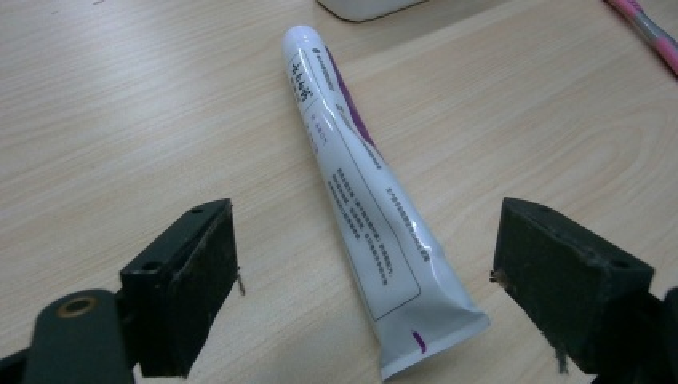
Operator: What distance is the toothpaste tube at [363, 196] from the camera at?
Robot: About 5.5 inches
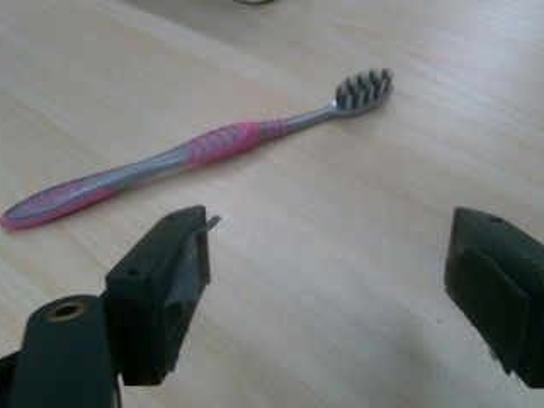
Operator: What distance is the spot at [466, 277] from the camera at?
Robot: About 3.3 inches
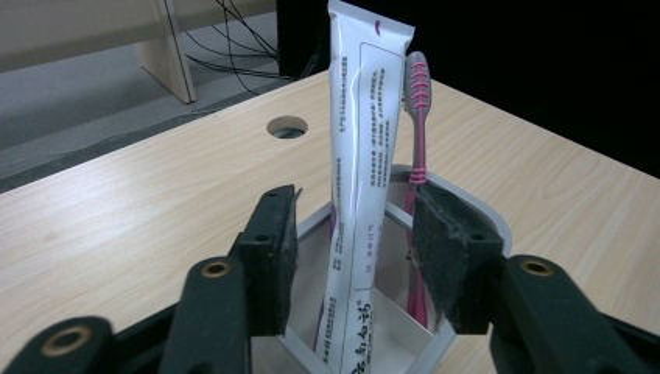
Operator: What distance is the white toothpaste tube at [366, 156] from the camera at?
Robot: About 5.7 inches
